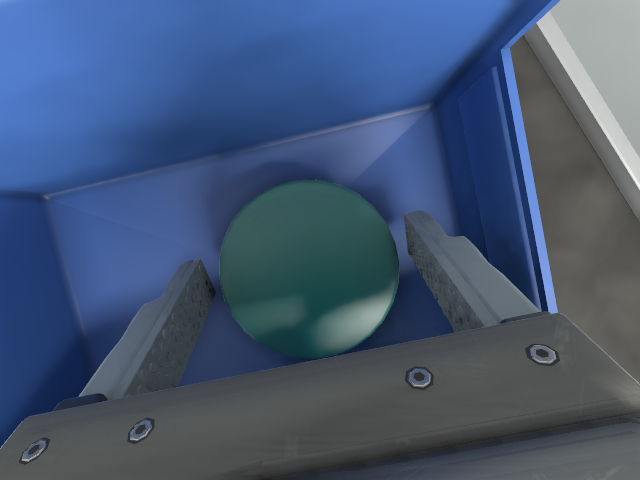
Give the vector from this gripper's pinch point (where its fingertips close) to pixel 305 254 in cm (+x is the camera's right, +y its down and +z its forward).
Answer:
(0.1, -0.1, -1.1)

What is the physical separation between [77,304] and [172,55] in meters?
0.17

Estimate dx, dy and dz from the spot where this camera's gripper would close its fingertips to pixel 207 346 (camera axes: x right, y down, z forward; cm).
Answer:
(-5.8, 5.5, 3.7)

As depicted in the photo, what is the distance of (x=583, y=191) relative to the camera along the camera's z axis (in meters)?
0.18

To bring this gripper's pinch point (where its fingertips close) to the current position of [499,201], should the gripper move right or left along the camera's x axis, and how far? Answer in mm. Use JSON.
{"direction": "right", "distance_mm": 77}

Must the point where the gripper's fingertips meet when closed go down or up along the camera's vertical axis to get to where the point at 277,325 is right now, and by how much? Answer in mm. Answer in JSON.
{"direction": "down", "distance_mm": 31}

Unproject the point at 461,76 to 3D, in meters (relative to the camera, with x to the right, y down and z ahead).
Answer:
(0.060, -0.070, 0.140)

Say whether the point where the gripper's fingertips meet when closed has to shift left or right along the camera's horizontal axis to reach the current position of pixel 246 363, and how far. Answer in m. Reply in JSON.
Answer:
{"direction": "left", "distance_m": 0.035}

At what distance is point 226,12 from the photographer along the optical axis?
0.07 meters

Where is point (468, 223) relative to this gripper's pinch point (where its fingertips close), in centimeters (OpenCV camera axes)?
(8.1, -1.5, 1.3)

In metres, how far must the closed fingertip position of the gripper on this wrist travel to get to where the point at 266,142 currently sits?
0.07

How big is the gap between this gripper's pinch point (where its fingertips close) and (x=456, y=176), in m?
0.09

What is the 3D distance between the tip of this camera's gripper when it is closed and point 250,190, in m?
0.06

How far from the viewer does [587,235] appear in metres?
0.18

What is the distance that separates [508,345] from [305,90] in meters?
0.11

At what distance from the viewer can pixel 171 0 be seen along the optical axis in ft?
0.22

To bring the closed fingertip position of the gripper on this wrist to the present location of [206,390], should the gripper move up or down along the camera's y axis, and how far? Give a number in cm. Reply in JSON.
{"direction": "down", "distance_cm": 2.3}

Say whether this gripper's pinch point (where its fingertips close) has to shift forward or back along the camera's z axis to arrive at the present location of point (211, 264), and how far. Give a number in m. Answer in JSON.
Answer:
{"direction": "forward", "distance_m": 0.033}

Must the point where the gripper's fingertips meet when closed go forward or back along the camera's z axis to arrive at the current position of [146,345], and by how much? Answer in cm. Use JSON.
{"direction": "back", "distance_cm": 5.0}

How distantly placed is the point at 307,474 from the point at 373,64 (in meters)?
0.12
